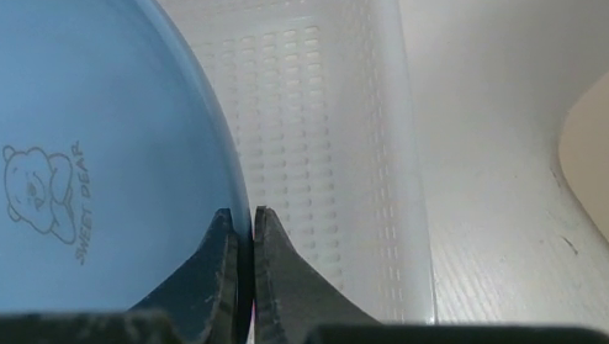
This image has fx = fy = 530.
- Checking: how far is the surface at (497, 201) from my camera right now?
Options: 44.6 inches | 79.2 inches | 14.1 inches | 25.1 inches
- 14.1 inches
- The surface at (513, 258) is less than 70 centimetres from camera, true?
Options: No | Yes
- Yes
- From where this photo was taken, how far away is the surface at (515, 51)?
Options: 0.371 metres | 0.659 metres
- 0.371 metres
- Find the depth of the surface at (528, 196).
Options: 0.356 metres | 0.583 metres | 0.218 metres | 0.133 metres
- 0.356 metres
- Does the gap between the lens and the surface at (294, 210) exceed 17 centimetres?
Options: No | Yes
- Yes
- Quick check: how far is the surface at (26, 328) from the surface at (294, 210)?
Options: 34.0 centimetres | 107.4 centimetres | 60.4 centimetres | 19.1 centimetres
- 34.0 centimetres
